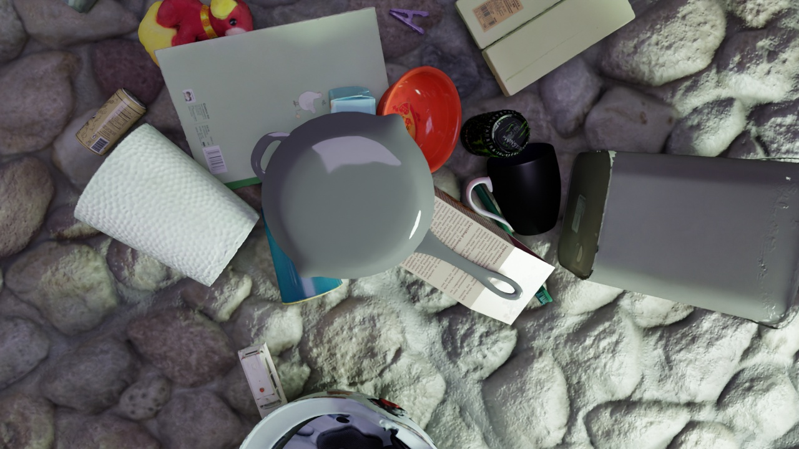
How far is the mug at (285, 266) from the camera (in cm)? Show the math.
Edges: (262, 217), (342, 284)
Actual span ~ 12.8 cm
Span in the image = sqrt((342 - 262)**2 + (284 - 217)**2) = 104 px
Focal length ~ 570 px
Distance from the camera = focal length * actual span / span in the image = 570 * 12.8 / 104 = 70.2 cm
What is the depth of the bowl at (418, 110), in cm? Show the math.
Edges: (389, 86), (452, 153)
Actual span ~ 11.0 cm
Span in the image = sqrt((452 - 389)**2 + (153 - 86)**2) = 92 px
Distance from the camera = focal length * actual span / span in the image = 570 * 11.0 / 92 = 68.2 cm
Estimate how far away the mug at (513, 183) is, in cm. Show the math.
Edges: (465, 189), (561, 189)
Actual span ~ 12.0 cm
Span in the image = 561 - 465 = 96 px
Distance from the camera = focal length * actual span / span in the image = 570 * 12.0 / 96 = 71.2 cm
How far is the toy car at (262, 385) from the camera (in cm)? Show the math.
Edges: (251, 346), (274, 410)
Actual span ~ 8.8 cm
Span in the image = sqrt((274 - 251)**2 + (410 - 346)**2) = 68 px
Distance from the camera = focal length * actual span / span in the image = 570 * 8.8 / 68 = 73.8 cm
